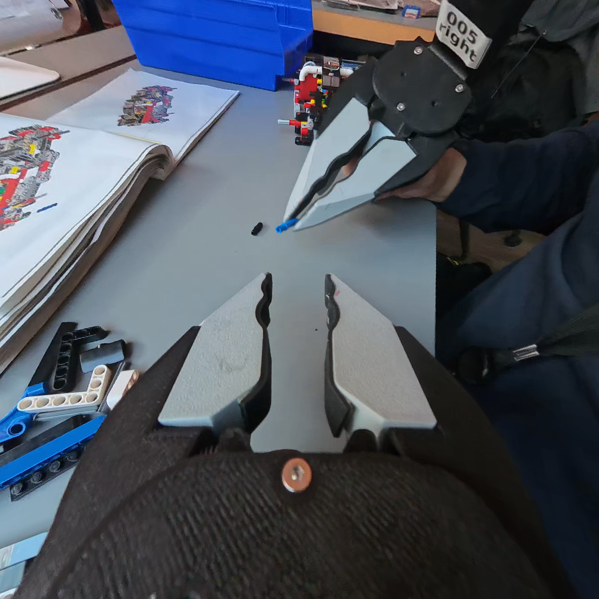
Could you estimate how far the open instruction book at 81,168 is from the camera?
24.2 centimeters
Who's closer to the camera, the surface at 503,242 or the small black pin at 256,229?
the small black pin at 256,229
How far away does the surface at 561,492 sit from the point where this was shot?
13.6 centimeters
